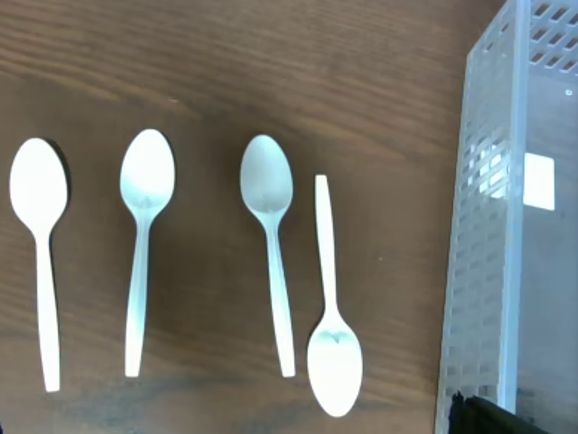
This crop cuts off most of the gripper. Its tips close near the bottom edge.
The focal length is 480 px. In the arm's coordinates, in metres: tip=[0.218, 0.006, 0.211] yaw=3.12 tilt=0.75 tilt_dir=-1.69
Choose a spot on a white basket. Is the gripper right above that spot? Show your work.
White basket: at (566, 315)
Where the gripper would land: (181, 404)
Error right in the image ≈ 0.274 m
Error up in the image ≈ 0.063 m
Image right, in the arm's axes = (cos(yaw), sin(yaw)) = (cos(3.12), sin(3.12)) = (-1.000, 0.022)
Image up, in the arm's axes = (-sin(yaw), cos(yaw)) = (-0.022, -1.000)
Move = error right × image right + error up × image up = 0.274 × (-1.000, 0.022) + 0.063 × (-0.022, -1.000) = (-0.275, -0.057) m
New position = tip + move = (0.218, 0.006) + (-0.275, -0.057) = (-0.057, -0.051) m
Distance to move = √((-0.275)² + (-0.057)²) = 0.281 m
Lined up (within 0.02 m)? 0.281 ≥ 0.02, so no
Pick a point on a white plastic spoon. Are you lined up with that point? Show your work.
White plastic spoon: at (39, 179)
Where the gripper would land: (181, 404)
Error right in the image ≈ -0.103 m
Error up in the image ≈ 0.146 m
Image right, in the arm's axes = (cos(yaw), sin(yaw)) = (cos(3.12), sin(3.12)) = (-1.000, 0.022)
Image up, in the arm's axes = (-sin(yaw), cos(yaw)) = (-0.022, -1.000)
Move = error right × image right + error up × image up = -0.103 × (-1.000, 0.022) + 0.146 × (-0.022, -1.000) = (0.100, -0.148) m
New position = tip + move = (0.218, 0.006) + (0.100, -0.148) = (0.318, -0.142) m
Distance to move = √(0.100² + (-0.148)²) = 0.179 m
Lined up (within 0.02 m)? 0.179 ≥ 0.02, so no
